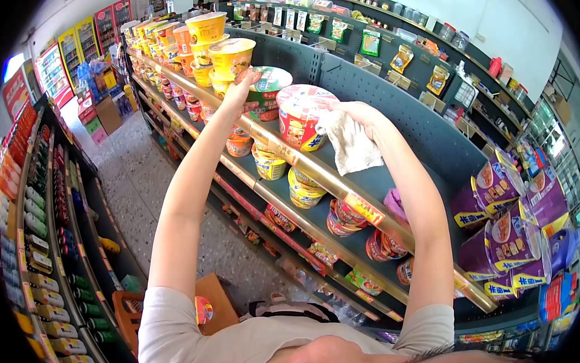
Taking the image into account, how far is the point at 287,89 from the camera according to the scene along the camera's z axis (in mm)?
444

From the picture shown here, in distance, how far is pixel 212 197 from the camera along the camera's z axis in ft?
5.29

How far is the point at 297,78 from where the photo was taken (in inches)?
26.38

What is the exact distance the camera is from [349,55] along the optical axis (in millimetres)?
1651

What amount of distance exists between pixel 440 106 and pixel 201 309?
47.64 inches

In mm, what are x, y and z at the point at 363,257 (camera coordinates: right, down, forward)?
(258, 269, 645)

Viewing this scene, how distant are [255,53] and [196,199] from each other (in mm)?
711

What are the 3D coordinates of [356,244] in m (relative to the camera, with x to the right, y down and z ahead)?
(0.228, 0.214, 0.640)

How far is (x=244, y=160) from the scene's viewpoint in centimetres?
81.3

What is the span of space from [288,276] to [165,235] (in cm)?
120.4

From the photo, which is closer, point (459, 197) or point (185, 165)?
point (185, 165)

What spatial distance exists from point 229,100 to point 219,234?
134.4 cm

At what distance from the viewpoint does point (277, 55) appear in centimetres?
65.1

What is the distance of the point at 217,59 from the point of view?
0.46 m

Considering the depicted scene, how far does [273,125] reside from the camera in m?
0.51

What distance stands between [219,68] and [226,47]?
6.7 centimetres

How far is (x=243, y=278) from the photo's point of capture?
1318 millimetres

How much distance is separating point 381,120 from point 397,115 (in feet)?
0.76

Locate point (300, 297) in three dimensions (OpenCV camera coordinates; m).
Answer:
(0.074, 0.846, 1.306)
